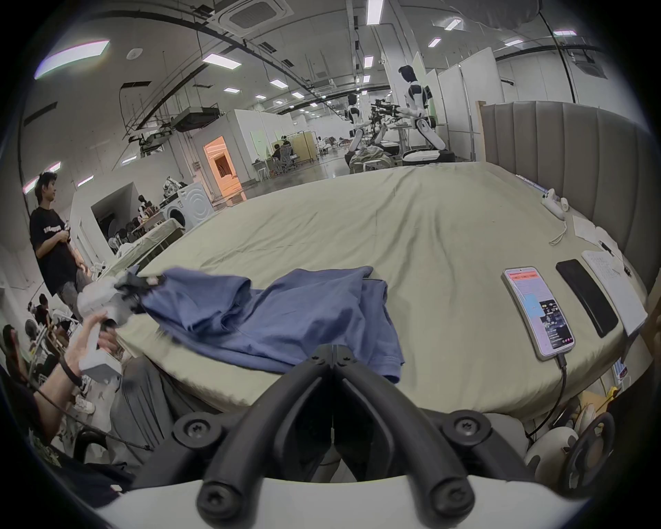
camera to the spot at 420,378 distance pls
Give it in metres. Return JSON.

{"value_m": 0.161}

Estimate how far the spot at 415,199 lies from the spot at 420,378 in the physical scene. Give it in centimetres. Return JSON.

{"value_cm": 49.8}

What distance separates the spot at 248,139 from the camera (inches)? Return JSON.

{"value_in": 238.3}

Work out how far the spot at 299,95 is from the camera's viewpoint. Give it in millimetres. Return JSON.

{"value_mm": 6200}

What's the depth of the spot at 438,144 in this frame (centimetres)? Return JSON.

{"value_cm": 197.5}

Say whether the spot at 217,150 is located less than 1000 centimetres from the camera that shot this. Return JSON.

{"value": true}

